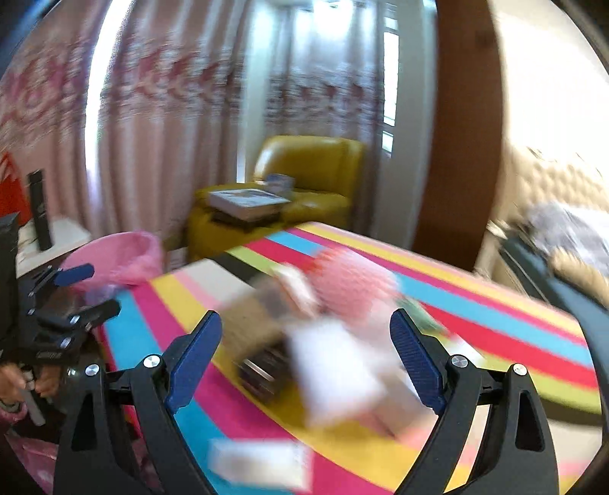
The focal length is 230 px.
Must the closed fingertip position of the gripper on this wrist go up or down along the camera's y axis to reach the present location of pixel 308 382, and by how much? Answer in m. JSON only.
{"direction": "down", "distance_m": 0.067}

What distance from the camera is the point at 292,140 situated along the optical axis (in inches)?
66.01

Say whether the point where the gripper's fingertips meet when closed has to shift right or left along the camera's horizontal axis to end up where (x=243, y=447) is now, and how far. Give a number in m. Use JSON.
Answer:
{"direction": "left", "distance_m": 0.055}

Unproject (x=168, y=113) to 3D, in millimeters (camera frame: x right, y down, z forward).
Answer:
(-836, -832, 1052)

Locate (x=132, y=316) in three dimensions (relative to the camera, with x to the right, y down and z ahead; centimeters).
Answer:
(-25.7, 9.6, 26.6)

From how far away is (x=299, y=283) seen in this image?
0.23m

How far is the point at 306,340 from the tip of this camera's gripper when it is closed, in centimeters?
7.2

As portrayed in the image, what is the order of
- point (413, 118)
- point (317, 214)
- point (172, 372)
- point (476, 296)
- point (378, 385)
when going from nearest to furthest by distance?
point (172, 372) → point (378, 385) → point (476, 296) → point (317, 214) → point (413, 118)

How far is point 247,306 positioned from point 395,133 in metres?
1.55

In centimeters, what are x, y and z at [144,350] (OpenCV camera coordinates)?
(-19.9, 12.2, 21.8)

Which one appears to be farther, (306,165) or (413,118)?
(306,165)

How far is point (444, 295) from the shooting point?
0.37 m

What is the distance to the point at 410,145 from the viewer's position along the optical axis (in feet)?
4.36

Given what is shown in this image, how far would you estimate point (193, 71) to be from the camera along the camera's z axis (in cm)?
101.8

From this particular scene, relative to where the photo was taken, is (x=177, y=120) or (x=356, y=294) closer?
(x=356, y=294)

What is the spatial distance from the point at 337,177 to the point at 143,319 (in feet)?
4.85

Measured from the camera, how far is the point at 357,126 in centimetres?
163.4

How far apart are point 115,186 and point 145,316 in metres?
1.03

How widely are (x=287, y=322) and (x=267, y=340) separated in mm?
29

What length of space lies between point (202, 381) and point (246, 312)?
94 millimetres

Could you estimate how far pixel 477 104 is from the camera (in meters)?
0.48

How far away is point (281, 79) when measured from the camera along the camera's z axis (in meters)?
1.69

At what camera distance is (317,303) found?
8.96 inches

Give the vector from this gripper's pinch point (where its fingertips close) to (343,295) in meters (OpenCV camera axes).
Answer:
(0.035, 0.006, 0.094)

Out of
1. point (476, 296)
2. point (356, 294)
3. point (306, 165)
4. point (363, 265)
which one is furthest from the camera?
point (306, 165)

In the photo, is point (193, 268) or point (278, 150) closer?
point (193, 268)

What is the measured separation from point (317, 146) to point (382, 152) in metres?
0.49
